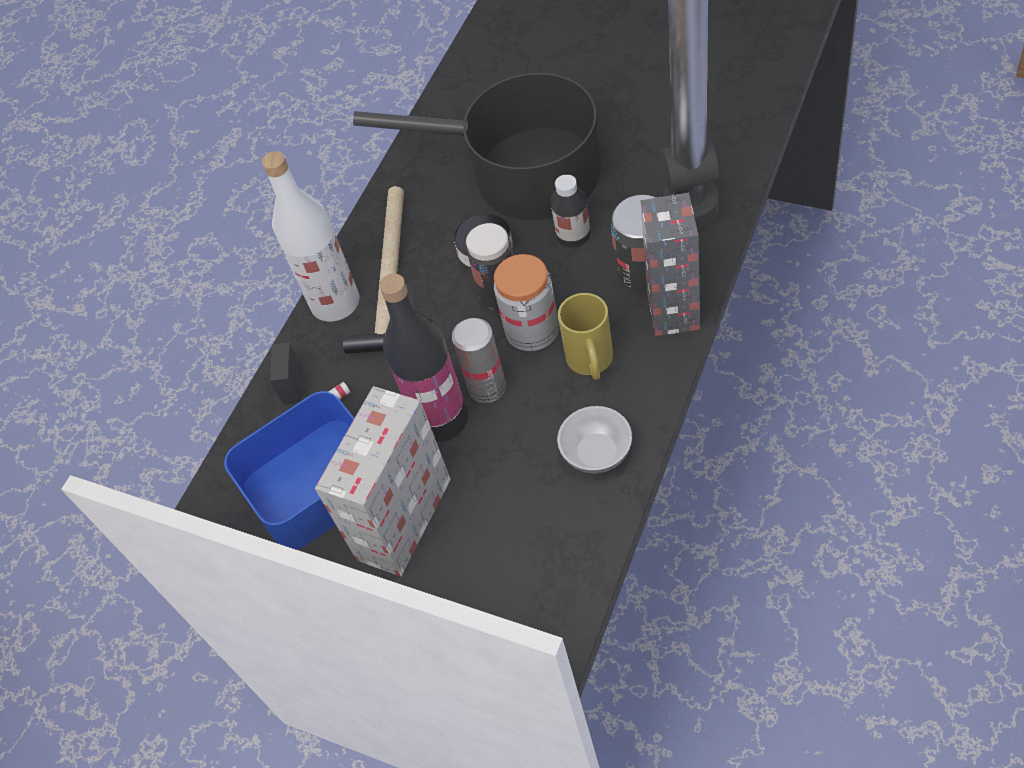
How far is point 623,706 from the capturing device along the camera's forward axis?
81.46 inches

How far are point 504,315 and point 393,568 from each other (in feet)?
1.236

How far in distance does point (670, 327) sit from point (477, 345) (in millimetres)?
290

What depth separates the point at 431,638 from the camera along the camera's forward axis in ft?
4.368

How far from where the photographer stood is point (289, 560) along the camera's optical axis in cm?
131.6

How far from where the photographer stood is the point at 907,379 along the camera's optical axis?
2347 millimetres

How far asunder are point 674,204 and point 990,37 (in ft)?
5.579

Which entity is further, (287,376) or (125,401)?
(125,401)

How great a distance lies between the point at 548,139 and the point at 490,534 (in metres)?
0.696

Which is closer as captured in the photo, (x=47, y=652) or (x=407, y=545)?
(x=407, y=545)

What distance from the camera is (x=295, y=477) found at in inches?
63.82

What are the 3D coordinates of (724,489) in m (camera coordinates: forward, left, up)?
(2.272, -0.405, -0.201)

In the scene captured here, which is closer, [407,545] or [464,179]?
[407,545]

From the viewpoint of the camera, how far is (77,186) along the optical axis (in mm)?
2993

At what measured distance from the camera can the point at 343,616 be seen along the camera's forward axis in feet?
4.581

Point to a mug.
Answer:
[589, 344]

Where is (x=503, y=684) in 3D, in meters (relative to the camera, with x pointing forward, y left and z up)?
(1.374, 0.010, -0.346)

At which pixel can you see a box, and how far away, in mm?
[671,263], 1539 mm

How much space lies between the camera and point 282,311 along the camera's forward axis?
267.2cm
